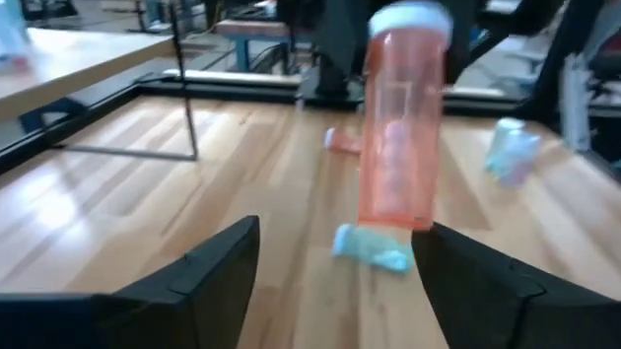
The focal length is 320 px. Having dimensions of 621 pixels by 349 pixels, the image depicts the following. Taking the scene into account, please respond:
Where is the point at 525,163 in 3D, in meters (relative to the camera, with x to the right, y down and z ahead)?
(0.235, -0.012, 0.344)

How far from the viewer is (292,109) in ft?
1.811

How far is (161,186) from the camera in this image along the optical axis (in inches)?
13.77

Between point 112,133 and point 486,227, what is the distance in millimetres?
490

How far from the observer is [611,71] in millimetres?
2763

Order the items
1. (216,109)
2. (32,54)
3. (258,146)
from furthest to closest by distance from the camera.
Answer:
(216,109) > (258,146) > (32,54)

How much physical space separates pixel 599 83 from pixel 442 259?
3.875 meters

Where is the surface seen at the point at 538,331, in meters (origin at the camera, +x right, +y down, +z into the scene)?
(0.041, 0.029, 0.057)

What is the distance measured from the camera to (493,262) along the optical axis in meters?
0.072

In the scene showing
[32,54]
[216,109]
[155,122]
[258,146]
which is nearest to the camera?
[32,54]

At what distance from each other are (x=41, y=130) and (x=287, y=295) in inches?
15.90

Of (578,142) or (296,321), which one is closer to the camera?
(296,321)

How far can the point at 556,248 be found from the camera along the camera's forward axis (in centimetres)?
28.3

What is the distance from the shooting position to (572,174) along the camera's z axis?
39.4cm

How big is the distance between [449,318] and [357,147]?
34.9 centimetres

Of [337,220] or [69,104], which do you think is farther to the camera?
[69,104]

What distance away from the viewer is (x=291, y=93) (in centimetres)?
57.4

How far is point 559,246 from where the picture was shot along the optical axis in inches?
11.23

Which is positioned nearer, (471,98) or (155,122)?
(155,122)

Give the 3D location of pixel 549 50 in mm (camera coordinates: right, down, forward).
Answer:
(374, -194, 492)

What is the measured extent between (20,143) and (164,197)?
0.708 feet

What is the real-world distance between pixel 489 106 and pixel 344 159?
12.04 inches

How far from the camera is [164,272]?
0.066 meters
